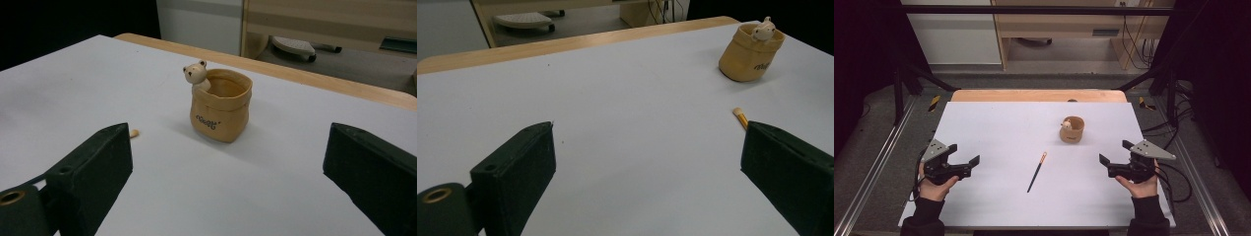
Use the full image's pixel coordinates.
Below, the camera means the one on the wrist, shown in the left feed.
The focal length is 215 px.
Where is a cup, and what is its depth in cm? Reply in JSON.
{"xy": [221, 106], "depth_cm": 25.6}
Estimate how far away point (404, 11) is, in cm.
102.9
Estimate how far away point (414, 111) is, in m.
0.338
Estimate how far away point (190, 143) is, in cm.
30.1
